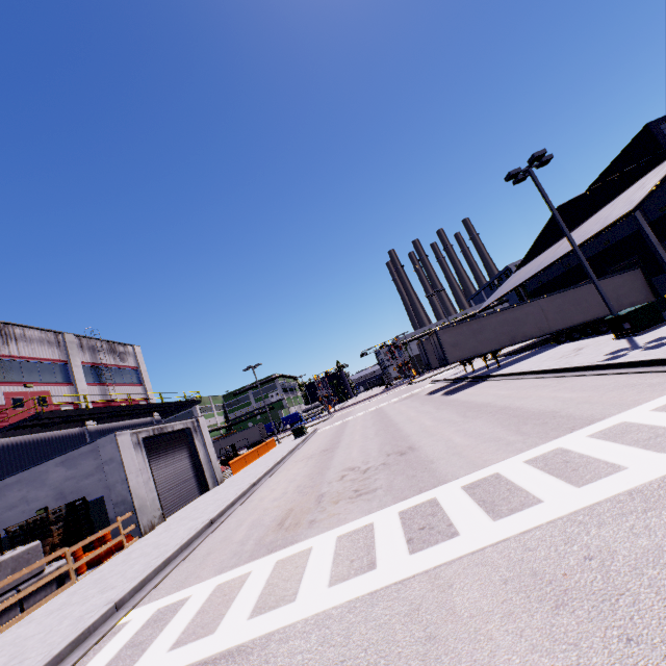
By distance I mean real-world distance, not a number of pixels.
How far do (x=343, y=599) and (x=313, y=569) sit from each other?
1.44 meters

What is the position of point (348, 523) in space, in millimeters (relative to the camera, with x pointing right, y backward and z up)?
(341, -7520, -4312)

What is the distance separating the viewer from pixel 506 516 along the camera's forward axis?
521 cm

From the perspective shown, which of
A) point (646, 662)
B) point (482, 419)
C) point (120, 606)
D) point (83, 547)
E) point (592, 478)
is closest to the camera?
point (646, 662)

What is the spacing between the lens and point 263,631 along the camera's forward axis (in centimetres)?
484

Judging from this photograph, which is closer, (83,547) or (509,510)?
(509,510)

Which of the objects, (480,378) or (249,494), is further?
(480,378)

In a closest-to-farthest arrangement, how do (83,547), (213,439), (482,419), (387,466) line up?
(387,466)
(482,419)
(83,547)
(213,439)

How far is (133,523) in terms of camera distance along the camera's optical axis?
49.3 feet

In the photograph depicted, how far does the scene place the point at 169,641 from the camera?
5633 mm

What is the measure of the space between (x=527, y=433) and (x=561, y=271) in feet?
99.1

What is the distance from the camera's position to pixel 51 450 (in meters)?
21.3

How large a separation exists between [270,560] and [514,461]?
5.73m

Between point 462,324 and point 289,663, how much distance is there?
23463mm

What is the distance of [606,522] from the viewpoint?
416 cm

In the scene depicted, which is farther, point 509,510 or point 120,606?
point 120,606

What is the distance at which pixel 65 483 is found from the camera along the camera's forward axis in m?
15.8

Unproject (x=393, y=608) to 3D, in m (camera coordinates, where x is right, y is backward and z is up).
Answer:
(0.77, -4.20, -3.47)

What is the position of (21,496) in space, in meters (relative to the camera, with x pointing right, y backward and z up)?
(-14.89, -15.91, -7.83)

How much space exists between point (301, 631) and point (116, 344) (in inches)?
1321

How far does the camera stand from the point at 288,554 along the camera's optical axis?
7.21 meters

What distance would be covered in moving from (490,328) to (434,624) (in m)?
23.5

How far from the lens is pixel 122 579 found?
31.4ft
